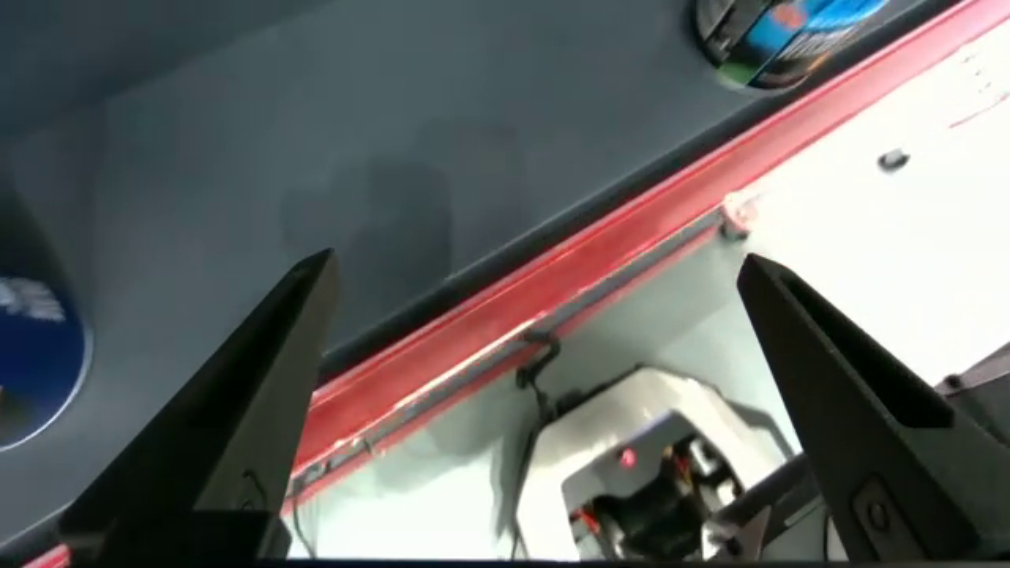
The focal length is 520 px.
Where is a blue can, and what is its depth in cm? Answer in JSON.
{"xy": [43, 333], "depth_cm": 16.8}
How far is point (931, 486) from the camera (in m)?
0.071
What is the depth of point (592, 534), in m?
0.935
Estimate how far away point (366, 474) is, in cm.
104.2
